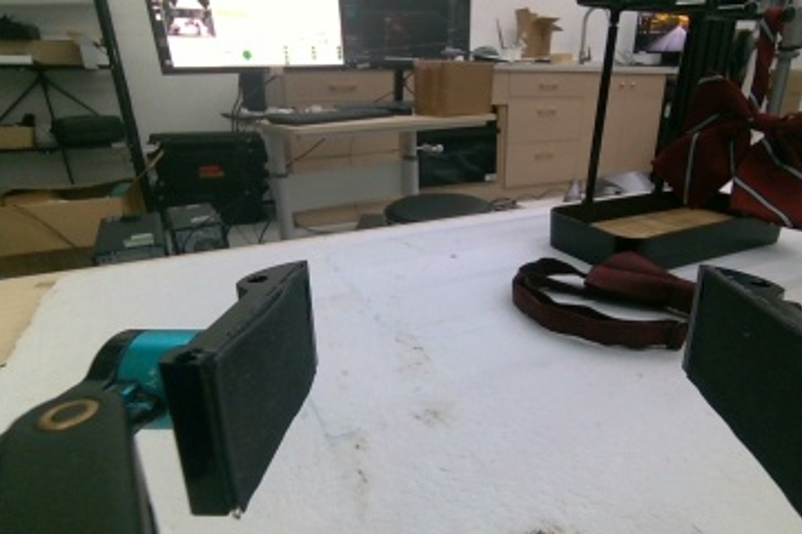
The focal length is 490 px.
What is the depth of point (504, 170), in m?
3.013
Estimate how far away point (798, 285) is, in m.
0.335
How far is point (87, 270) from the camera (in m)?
0.358
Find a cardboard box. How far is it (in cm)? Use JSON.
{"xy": [453, 83], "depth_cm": 161.5}
